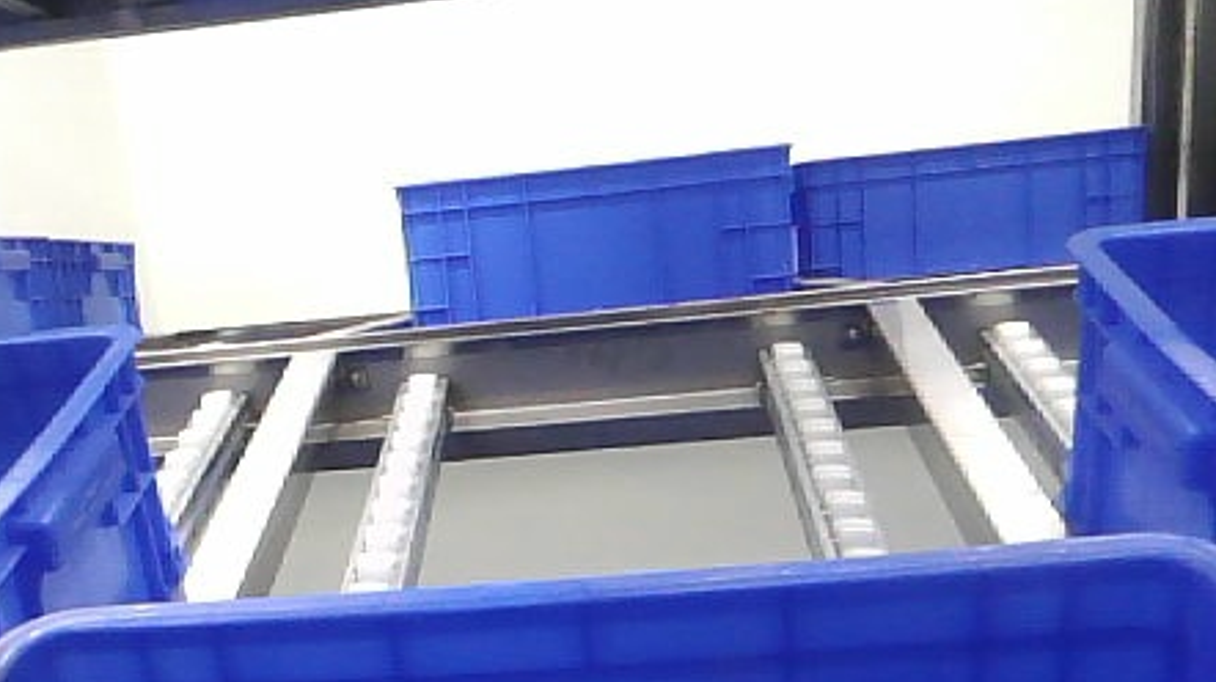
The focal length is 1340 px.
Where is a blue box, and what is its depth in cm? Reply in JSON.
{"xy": [675, 229], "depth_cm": 140.0}
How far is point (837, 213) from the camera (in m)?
1.622
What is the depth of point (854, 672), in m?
0.468
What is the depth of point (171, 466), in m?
1.001
